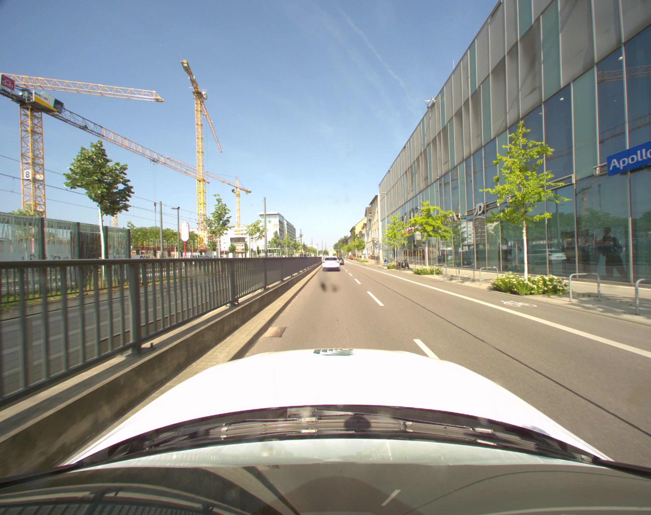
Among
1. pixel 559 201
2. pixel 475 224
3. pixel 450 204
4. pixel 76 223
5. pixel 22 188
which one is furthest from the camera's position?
pixel 22 188

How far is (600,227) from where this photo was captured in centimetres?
2883

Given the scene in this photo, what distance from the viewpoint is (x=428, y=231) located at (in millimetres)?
18600

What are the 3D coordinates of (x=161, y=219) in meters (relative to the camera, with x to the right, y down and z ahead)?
(-24.15, -5.18, 34.91)

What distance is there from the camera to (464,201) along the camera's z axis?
67.9 feet

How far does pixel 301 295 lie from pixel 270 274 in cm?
181

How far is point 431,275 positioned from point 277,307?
1408 centimetres

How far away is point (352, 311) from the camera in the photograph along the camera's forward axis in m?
6.59

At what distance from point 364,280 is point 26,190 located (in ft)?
184

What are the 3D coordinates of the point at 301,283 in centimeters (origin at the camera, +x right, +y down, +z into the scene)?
(-146, 137, 1226)

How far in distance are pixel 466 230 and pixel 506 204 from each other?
2282 cm

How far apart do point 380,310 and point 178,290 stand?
4.90 metres

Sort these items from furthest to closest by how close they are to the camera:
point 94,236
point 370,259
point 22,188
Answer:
point 370,259, point 22,188, point 94,236

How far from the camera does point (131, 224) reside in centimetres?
2977

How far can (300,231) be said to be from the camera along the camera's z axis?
7448 centimetres

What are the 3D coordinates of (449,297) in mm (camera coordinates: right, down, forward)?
(4192, 1440, 8554)

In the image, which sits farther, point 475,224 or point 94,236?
point 475,224

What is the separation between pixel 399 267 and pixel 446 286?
15.0m

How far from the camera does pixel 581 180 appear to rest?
10.9 metres

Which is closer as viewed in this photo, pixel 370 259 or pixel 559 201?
pixel 559 201

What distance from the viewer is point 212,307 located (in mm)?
4209

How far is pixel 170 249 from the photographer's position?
66.8 m
